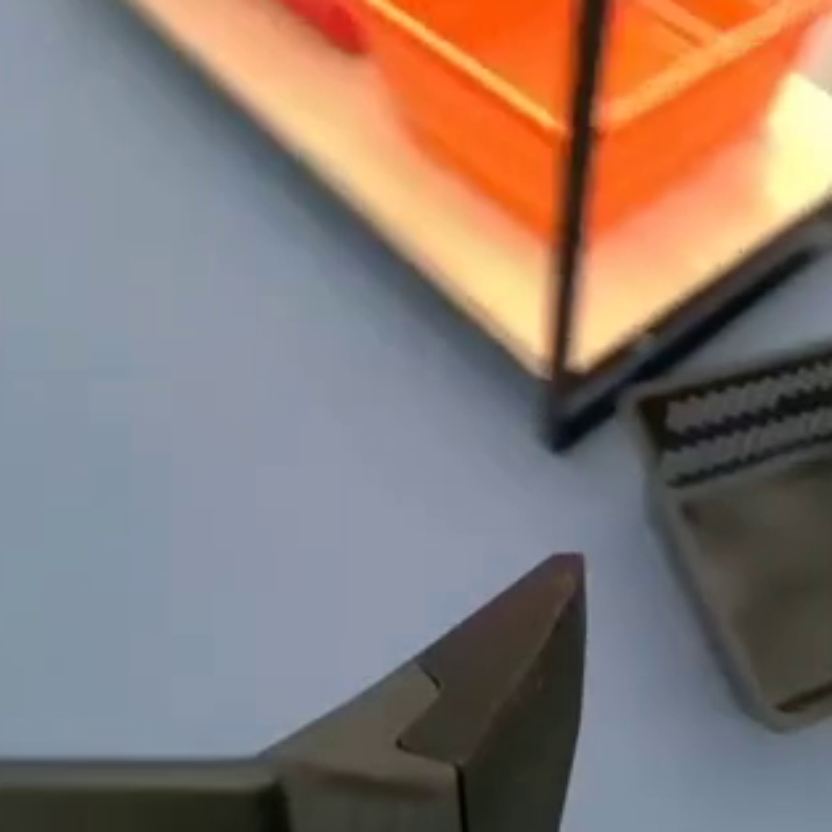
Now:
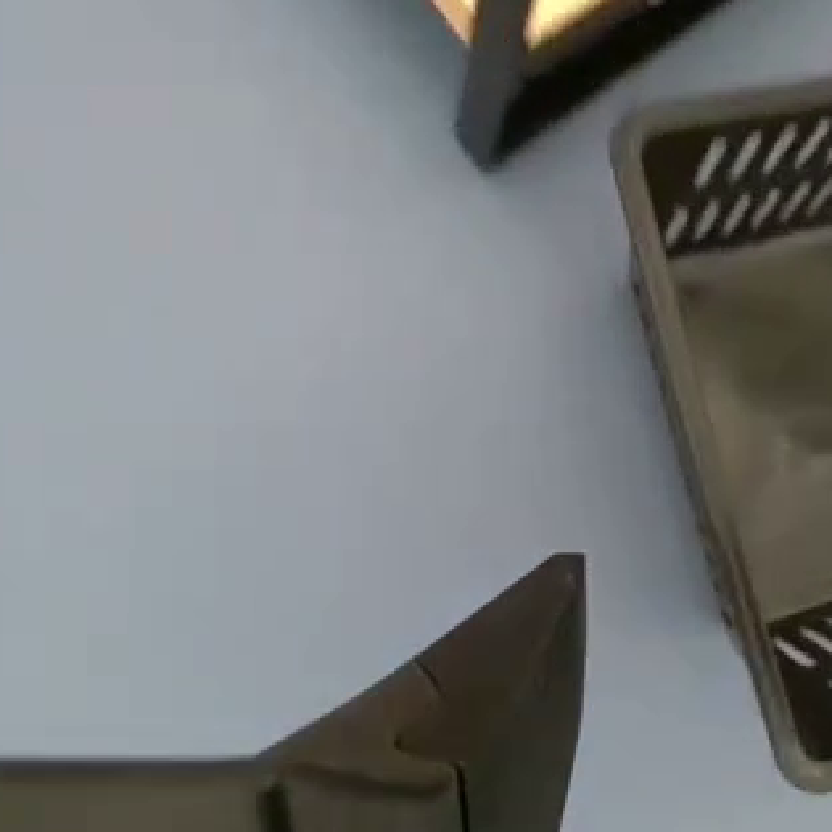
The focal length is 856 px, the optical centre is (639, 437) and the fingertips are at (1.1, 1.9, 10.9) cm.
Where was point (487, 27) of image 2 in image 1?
[555, 364]
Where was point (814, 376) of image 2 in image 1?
[781, 552]
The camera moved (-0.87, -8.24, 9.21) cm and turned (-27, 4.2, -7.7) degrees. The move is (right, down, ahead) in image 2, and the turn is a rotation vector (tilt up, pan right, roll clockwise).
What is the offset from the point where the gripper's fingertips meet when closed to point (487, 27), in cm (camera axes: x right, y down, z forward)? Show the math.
Match in image 1: (555, 364)
Lens distortion: small
Corrected for the turn = (555, 364) rotated by (27, -4.2, 7.7) degrees = (513, -116)
Shift in y = -116 - 27 = -143 px
Pixels from centre = -116 - 437 = -553 px
Depth = (focal length × move down - pixels from centre × move ahead) / shift = (856 × (-8.24) - (-553) × 9.21) / (-143) = (-7053.44 - (-5093.13)) / (-143) = -1960.31 / (-143) = 13.7 cm
Right of the camera = (x - centre x) × depth / focal length = (487 - 639) × 13.7 / 856 = -2.4 cm
Down from the camera = (y - centre y) × depth / focal length = (27 - 437) × 13.7 / 856 = -6.6 cm
From the fingertips = (right, down, depth) - fingertips = (-2.4, -6.6, 13.7) - (1.1, 1.9, 10.9) = (-3.5, -8.5, 2.8) cm
Between the fingers? no
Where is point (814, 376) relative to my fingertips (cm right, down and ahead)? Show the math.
Match in image 1: (781, 552)
Lens distortion: small
Corrected for the turn = (781, 552) rotated by (27, -4.2, 7.7) degrees = (732, 153)
Shift in y = 153 - 376 = -223 px
Pixels from centre = 153 - 437 = -284 px
Depth = (focal length × move down - pixels from centre × move ahead) / shift = (856 × (-8.24) - (-284) × 9.21) / (-223) = (-7053.44 - (-2615.64)) / (-223) = -4437.8 / (-223) = 19.9 cm
Right of the camera = (x - centre x) × depth / focal length = (814 - 639) × 19.9 / 856 = 4.1 cm
Down from the camera = (y - centre y) × depth / focal length = (376 - 437) × 19.9 / 856 = -1.4 cm
From the fingertips = (right, down, depth) - fingertips = (4.1, -1.4, 19.9) - (1.1, 1.9, 10.9) = (3.0, -3.3, 9.0) cm
Between the fingers? no
